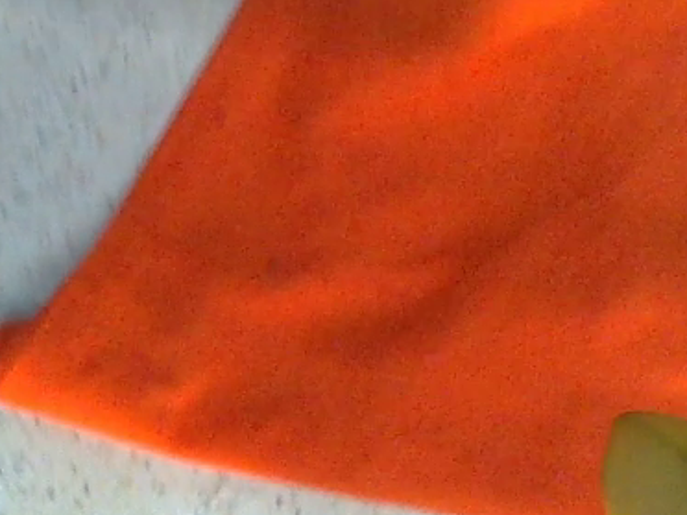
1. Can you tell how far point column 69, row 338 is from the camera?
24.5 cm
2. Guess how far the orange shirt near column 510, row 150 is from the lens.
23.3 cm
